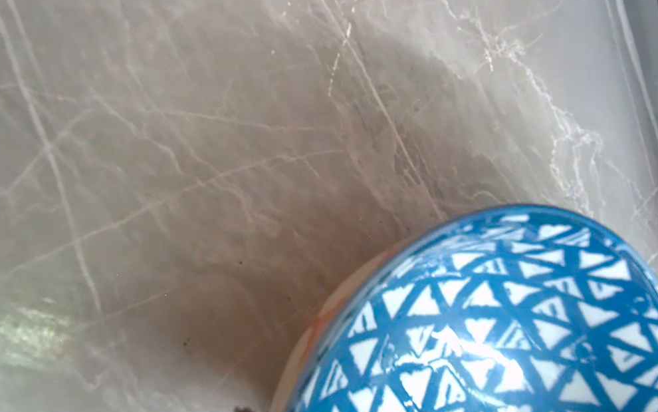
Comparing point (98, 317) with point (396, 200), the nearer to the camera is point (98, 317).
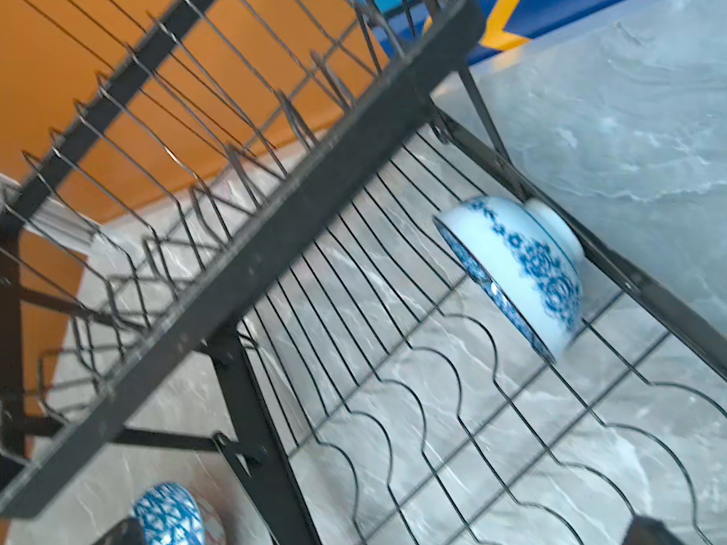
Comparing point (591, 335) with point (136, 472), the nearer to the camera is point (591, 335).
